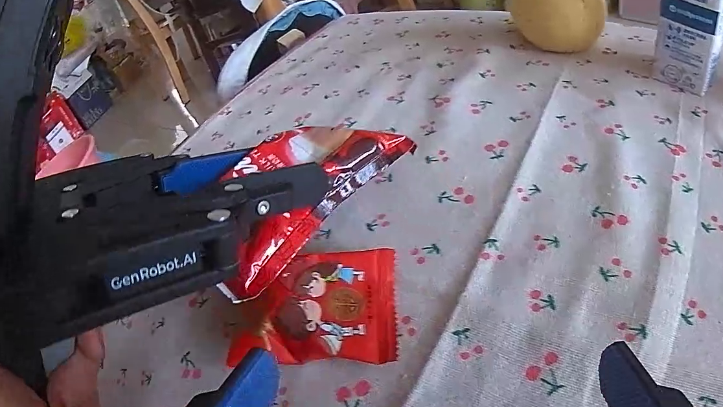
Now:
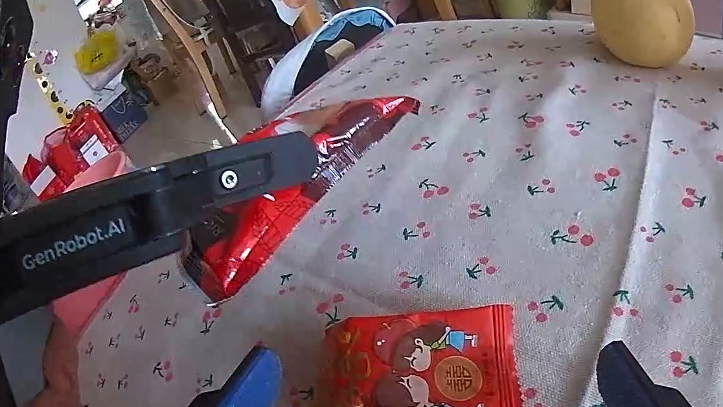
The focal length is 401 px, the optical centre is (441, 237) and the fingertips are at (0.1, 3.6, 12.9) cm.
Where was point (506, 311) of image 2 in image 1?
[390, 254]
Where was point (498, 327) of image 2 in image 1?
[381, 266]
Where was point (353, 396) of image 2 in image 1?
[264, 318]
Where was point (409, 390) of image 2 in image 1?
[305, 311]
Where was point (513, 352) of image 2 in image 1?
[393, 287]
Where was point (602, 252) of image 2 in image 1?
[480, 209]
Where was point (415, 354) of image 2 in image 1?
[312, 284]
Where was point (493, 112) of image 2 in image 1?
[410, 94]
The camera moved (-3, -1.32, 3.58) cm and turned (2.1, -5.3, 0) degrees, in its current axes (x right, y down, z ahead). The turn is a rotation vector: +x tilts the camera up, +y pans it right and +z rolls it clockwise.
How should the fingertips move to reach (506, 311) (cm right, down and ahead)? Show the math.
Same point in image 1: (390, 254)
Lens distortion: small
With the camera's turn undone = (390, 254) rotated by (-2.1, 5.3, 0) degrees = (427, 269)
Shift in x = 427 - 506 = -79 px
Pixels from centre = 427 - 441 = -14 px
Depth = (focal length × move right - pixels from centre × move ahead) / shift = (401 × (-3) - (-14) × 3.58) / (-79) = (-1203 - (-50.12)) / (-79) = -1152.88 / (-79) = 14.6 cm
Right of the camera = (x - centre x) × depth / focal length = (506 - 441) × 14.6 / 401 = 2.4 cm
Down from the camera = (y - centre y) × depth / focal length = (311 - 237) × 14.6 / 401 = 2.7 cm
Offset = (right, down, depth) - fingertips = (2.4, 2.7, 14.6) - (0.1, 3.6, 12.9) = (2.3, -0.9, 1.7) cm
Between the fingers? no
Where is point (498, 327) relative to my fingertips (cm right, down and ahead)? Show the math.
Same point in image 1: (381, 266)
Lens distortion: small
With the camera's turn undone = (381, 266) rotated by (-2.1, 5.3, 0) degrees = (418, 280)
Shift in x = 418 - 498 = -80 px
Pixels from centre = 418 - 441 = -23 px
Depth = (focal length × move right - pixels from centre × move ahead) / shift = (401 × (-3) - (-23) × 3.58) / (-80) = (-1203 - (-82.34)) / (-80) = -1120.66 / (-80) = 14.0 cm
Right of the camera = (x - centre x) × depth / focal length = (498 - 441) × 14.0 / 401 = 2.0 cm
Down from the camera = (y - centre y) × depth / focal length = (327 - 237) × 14.0 / 401 = 3.1 cm
Offset = (right, down, depth) - fingertips = (2.0, 3.1, 14.0) - (0.1, 3.6, 12.9) = (1.9, -0.5, 1.1) cm
Between the fingers? maybe
